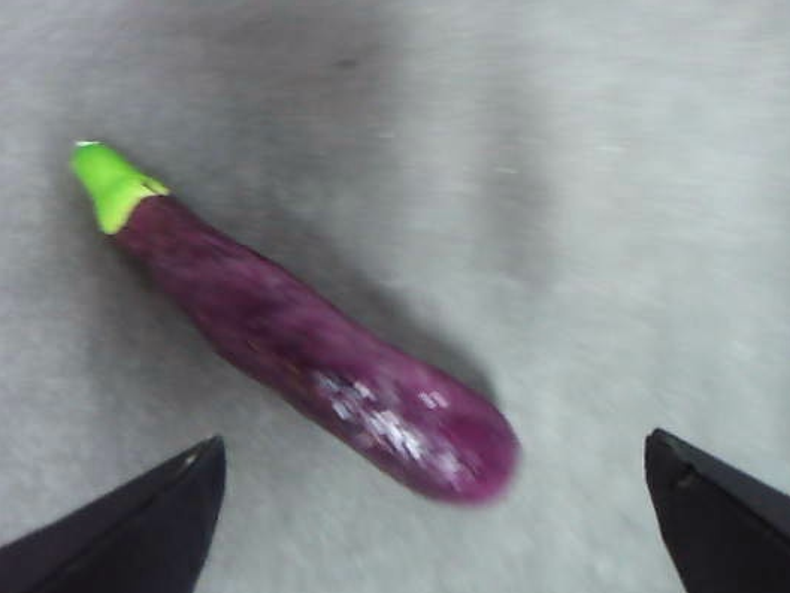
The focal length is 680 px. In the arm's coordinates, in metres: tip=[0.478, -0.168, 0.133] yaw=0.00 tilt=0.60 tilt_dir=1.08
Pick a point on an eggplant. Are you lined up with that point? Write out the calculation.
Eggplant: pixel (309, 348)
Going straight down, the gripper lands at: (359, 445)
Gap right in the picture ≈ -0.016 m
Gap up in the picture ≈ 0.029 m
Picture right, in the arm's axes = (cos(yaw), sin(yaw)) = (cos(0.00), sin(0.00)) = (1.000, 0.000)
Picture up, in the arm's axes = (-sin(yaw), cos(yaw)) = (0.000, 1.000)
Move = gap right × picture right + gap up × picture up = -0.016 × (1.000, 0.000) + 0.029 × (0.000, 1.000) = (-0.016, 0.029) m
Target = tip + move = (0.478, -0.168) + (-0.016, 0.029) = (0.462, -0.139) m
Distance to move = √((-0.016)² + 0.029²) = 0.033 m
Lined up (within 0.02 m)? 0.033 ≥ 0.02, so no
